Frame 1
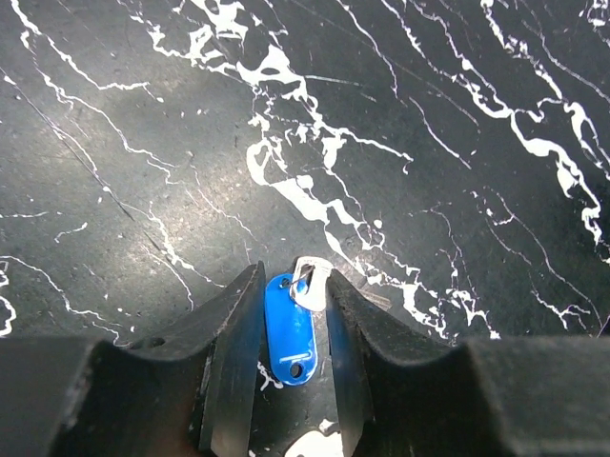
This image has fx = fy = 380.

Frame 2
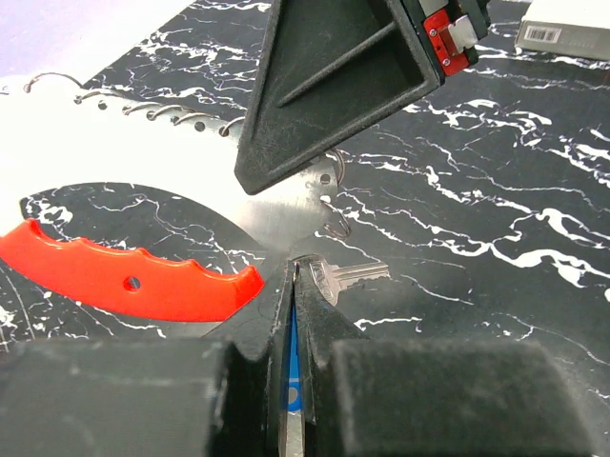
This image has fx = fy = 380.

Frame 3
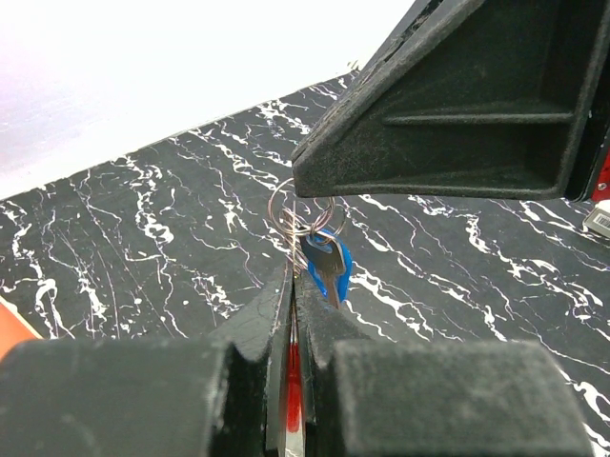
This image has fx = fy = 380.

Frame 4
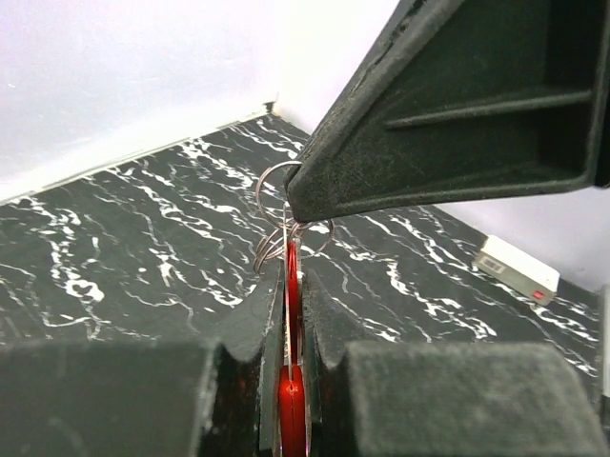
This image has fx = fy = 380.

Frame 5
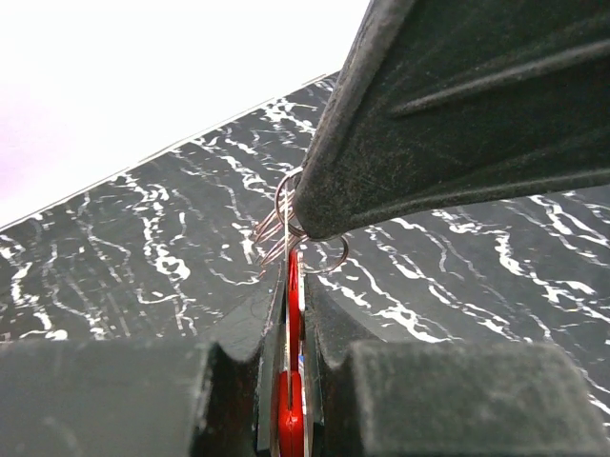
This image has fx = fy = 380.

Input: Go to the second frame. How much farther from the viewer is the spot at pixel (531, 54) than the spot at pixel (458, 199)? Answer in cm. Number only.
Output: 9.5
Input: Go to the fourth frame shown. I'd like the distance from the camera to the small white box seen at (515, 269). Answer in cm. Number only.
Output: 55.6
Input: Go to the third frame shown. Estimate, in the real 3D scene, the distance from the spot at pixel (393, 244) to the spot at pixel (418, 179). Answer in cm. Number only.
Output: 33.9
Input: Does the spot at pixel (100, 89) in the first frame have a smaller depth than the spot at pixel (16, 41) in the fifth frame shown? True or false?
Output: true
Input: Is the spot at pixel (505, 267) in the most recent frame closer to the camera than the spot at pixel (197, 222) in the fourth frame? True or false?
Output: true
